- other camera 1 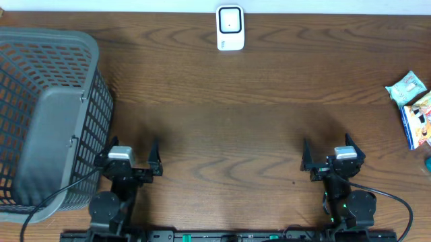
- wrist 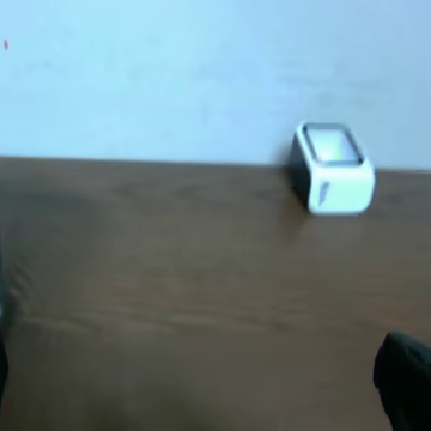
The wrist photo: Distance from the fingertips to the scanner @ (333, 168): 44.2 centimetres.
